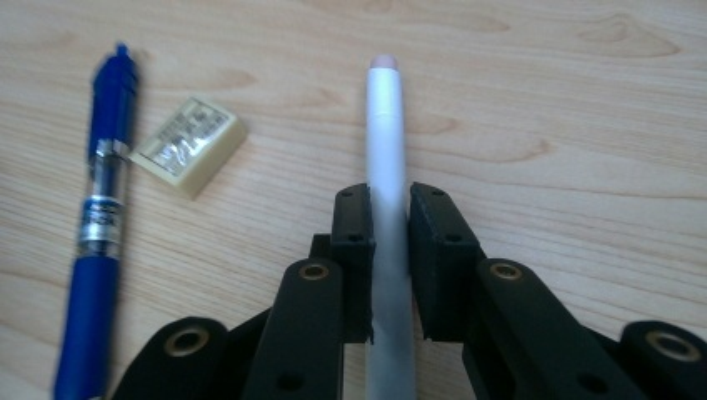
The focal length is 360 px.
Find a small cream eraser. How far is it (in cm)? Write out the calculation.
Pixel: (190, 149)
Edge pixels: (161, 178), (221, 107)
Apparent span = √((221 - 161)² + (178 - 107)²) = 93 px
True span ≈ 3.2 cm
Distance = focal length × true span / apparent span = 360 × 3.2 / 93 = 12.4 cm
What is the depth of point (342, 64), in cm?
15.2
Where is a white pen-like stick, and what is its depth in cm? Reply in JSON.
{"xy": [387, 140], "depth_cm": 10.5}
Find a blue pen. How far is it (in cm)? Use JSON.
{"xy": [102, 219], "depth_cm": 11.5}
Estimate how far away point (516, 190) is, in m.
0.12
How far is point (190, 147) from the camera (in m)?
0.12
